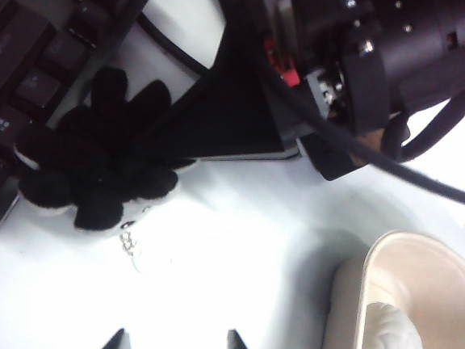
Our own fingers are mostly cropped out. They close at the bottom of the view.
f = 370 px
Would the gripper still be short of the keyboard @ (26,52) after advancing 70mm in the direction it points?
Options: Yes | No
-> Yes
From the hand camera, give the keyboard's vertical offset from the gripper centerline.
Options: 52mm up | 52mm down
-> 52mm up
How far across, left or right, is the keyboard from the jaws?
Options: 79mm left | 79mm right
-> 79mm left
